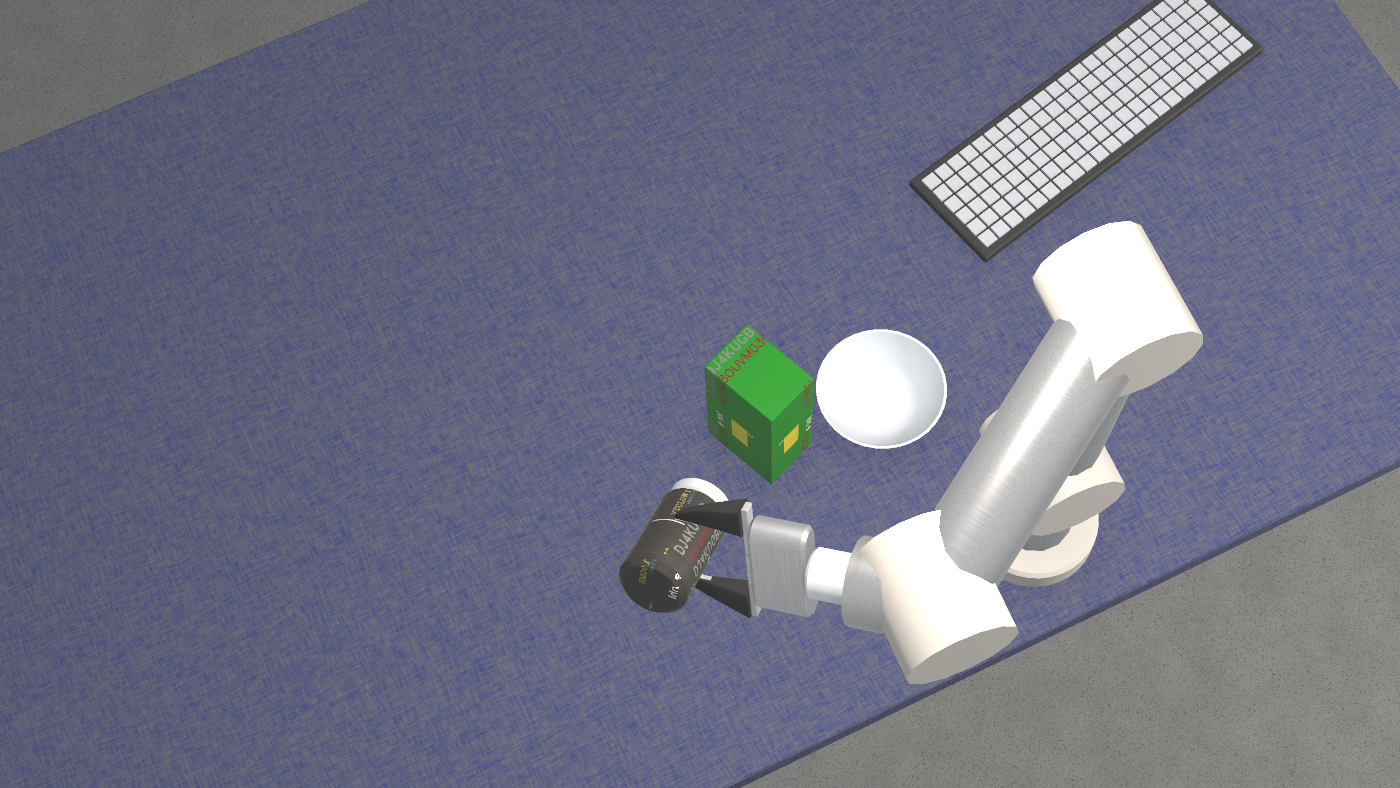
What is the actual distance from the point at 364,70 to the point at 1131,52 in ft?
2.959

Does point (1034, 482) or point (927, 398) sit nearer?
point (1034, 482)

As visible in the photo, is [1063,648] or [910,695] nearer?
[910,695]

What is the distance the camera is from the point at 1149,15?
2532 mm

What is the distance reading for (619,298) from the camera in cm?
241.9

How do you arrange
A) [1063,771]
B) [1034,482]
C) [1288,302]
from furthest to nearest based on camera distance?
[1063,771], [1288,302], [1034,482]

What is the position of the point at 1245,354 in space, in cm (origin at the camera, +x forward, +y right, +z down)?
(236.9, 60.0, -4.3)

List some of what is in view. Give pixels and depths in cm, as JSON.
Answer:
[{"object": "bowl", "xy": [881, 389], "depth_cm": 236.0}, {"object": "jar", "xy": [671, 550], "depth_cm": 186.7}]

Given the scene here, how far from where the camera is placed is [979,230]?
2.422 m

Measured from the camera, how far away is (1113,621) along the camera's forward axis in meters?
2.941

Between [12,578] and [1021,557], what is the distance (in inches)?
42.23

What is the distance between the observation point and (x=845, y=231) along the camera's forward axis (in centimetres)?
244.6

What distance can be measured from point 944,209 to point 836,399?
26.6cm

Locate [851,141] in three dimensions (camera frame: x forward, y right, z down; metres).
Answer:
(2.493, 0.175, -0.292)

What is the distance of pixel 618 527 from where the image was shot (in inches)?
90.86

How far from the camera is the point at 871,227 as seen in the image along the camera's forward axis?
244.7cm

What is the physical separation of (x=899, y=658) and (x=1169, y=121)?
941mm

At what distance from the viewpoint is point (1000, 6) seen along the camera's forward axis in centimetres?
256.3
